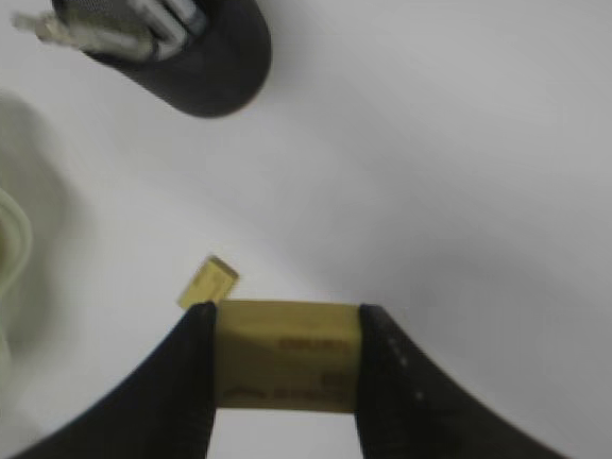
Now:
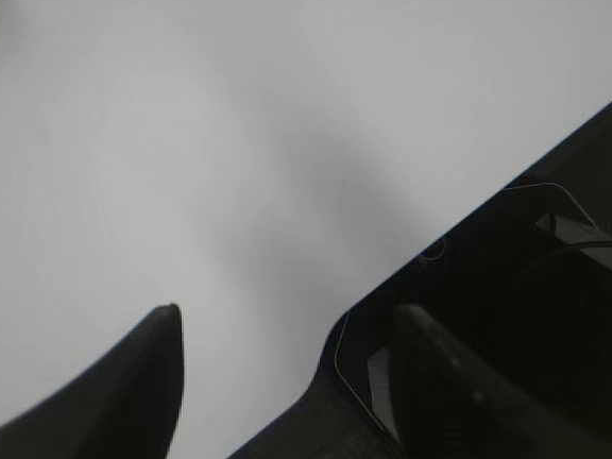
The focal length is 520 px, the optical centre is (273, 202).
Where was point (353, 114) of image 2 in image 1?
out of view
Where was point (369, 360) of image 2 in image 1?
out of view
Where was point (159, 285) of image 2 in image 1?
out of view
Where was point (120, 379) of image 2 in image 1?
on the gripper
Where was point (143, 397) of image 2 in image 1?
on the gripper
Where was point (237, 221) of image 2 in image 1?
out of view
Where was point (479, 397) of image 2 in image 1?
on the gripper
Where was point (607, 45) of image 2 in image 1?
out of view
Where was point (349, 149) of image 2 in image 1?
out of view
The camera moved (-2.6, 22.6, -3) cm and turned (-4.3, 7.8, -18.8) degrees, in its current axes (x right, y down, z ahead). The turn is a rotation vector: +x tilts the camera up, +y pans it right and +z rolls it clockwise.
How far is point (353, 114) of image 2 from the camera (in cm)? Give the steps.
In image 1: out of view, so can't triangulate
Depth: about 33.3 cm
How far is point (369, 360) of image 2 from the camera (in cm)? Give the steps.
In image 1: out of view, so can't triangulate
Depth: about 80.0 cm
